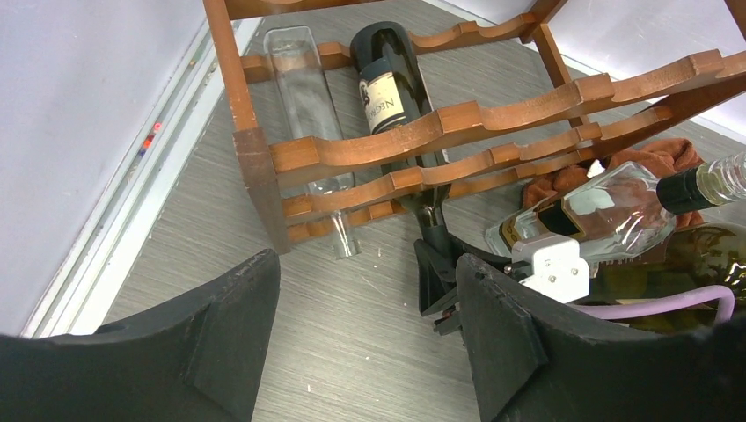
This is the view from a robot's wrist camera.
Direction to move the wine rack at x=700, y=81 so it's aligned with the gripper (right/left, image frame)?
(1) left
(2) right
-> 1
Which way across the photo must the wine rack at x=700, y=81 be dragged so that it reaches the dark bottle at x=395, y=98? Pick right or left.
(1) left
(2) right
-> 1
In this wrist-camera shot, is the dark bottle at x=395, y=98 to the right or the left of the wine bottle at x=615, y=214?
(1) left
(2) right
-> 1
